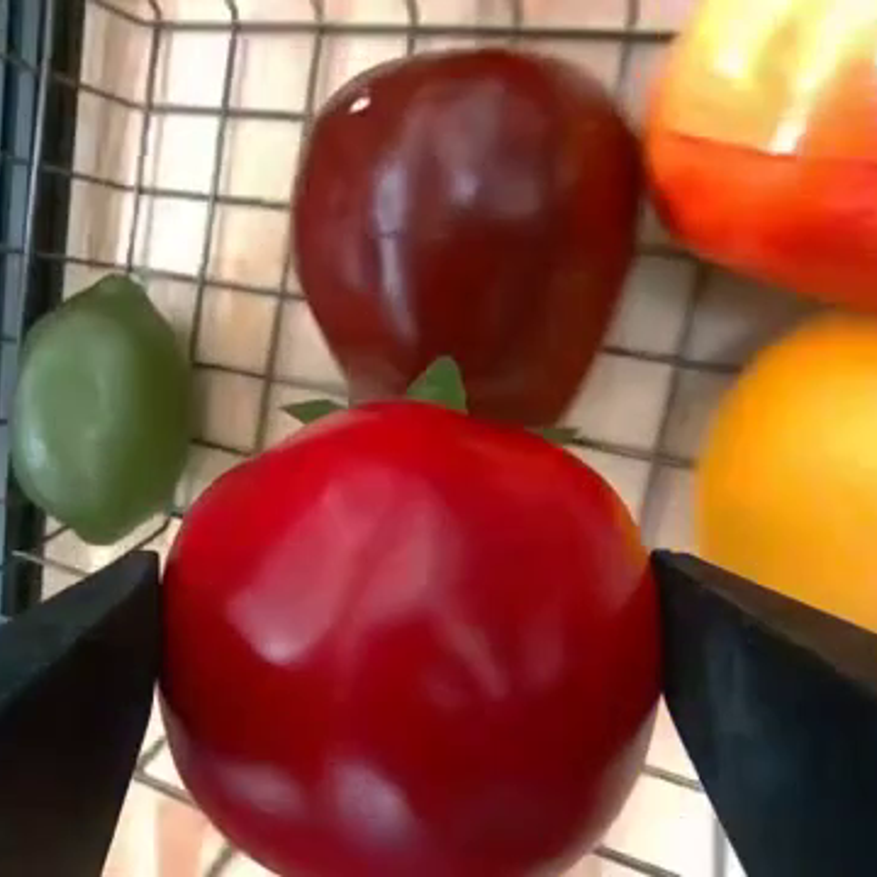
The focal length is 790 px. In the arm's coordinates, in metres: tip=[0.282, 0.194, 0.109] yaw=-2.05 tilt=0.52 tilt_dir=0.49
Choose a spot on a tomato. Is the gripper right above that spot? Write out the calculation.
Tomato: at (412, 612)
Where the gripper would land: (408, 583)
Error right in the picture ~ 0.011 m
Error up in the picture ~ 0.003 m
Picture right, in the arm's axes = (cos(yaw), sin(yaw)) = (cos(-2.05), sin(-2.05)) = (-0.461, -0.887)
Picture up, in the arm's axes = (-sin(yaw), cos(yaw)) = (0.887, -0.461)
Move = error right * picture right + error up * picture up = 0.011 * (-0.461, -0.887) + 0.003 * (0.887, -0.461) = (-0.002, -0.011) m
Goal = tip + move = (0.282, 0.194) + (-0.002, -0.011) = (0.280, 0.183) m
Length of the move = sqrt((-0.002)**2 + (-0.011)**2) = 0.011 m
Lined up (within 0.02 m)? 0.011 < 0.02, so yes
